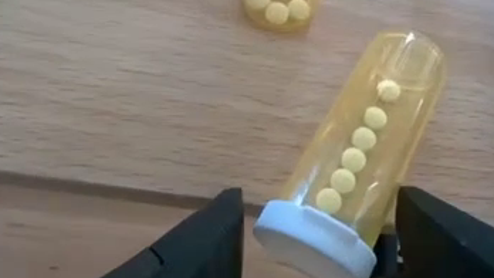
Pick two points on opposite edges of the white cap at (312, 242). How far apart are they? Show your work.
Real size ≈ 2.6 cm
Opposite edges: (260, 217), (371, 270)
Apparent size = √((371 - 260)² + (270 - 217)²) = 123 px
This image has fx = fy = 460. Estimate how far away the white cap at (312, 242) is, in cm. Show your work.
Depth = focal length × real size / apparent size = 460 × 2.6 / 123 = 9.7 cm
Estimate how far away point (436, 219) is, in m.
0.086
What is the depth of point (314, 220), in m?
0.098
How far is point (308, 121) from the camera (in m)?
0.125
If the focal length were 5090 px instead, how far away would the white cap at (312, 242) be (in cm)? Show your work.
Depth = focal length × real size / apparent size = 5090 × 2.6 / 123 = 107.6 cm
